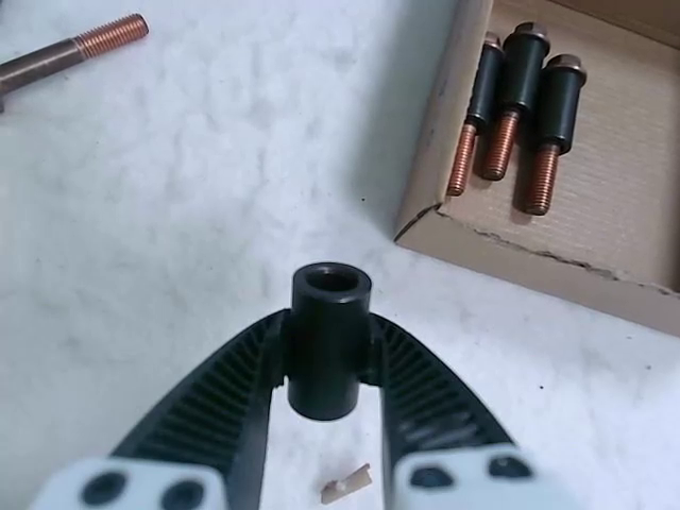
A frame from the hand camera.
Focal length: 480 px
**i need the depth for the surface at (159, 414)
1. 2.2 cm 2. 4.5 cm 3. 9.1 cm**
3

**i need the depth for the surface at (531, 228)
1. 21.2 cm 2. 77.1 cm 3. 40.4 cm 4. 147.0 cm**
1

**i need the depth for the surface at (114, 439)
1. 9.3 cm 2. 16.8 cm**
2

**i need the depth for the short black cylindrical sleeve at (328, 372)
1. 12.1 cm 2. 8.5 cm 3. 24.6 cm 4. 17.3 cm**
1

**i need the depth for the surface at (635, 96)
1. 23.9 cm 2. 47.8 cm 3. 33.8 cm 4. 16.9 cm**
1

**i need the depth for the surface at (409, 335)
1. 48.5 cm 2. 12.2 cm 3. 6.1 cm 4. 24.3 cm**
2

